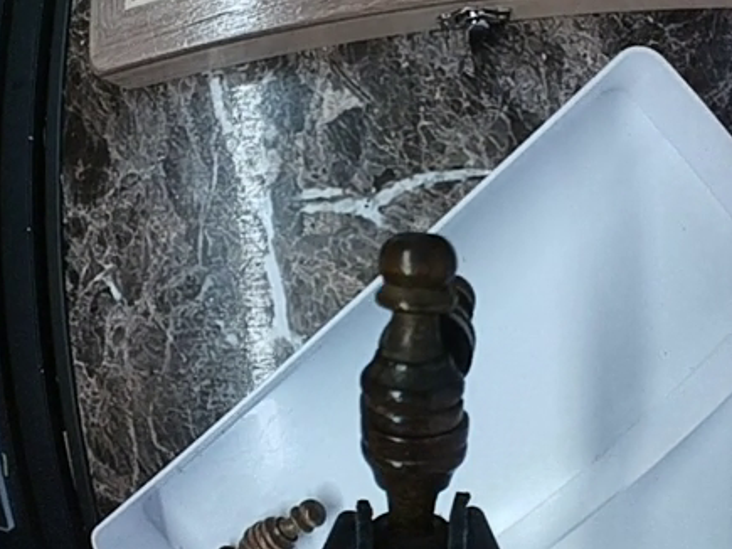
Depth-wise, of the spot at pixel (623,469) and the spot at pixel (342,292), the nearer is the spot at pixel (623,469).
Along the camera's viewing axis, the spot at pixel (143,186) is 8.6 in out.
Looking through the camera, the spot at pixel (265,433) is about 8.3 in away.
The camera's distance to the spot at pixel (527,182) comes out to 7.5 in.
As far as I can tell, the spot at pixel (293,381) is 8.2 in from the camera.
